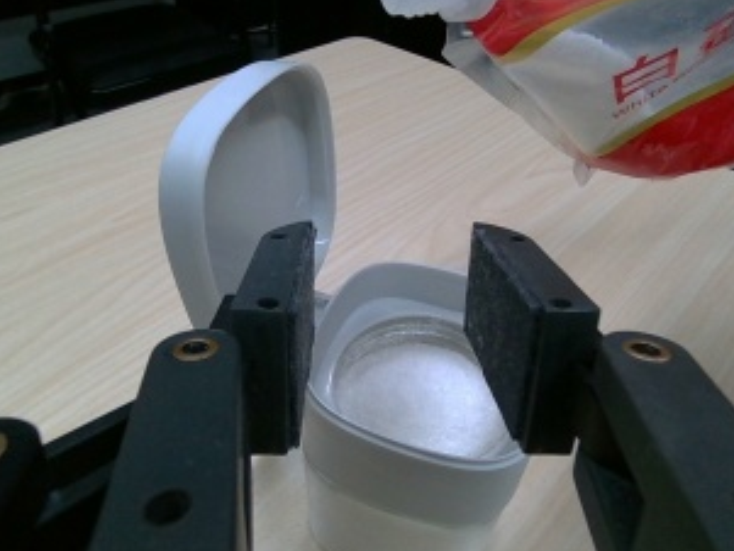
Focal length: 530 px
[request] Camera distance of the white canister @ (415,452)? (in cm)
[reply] 14.0
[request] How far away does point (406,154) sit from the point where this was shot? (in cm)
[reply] 45.5
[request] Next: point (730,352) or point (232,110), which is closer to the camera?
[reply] point (232,110)
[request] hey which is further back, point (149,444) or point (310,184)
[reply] point (310,184)
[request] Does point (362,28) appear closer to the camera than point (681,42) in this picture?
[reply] no
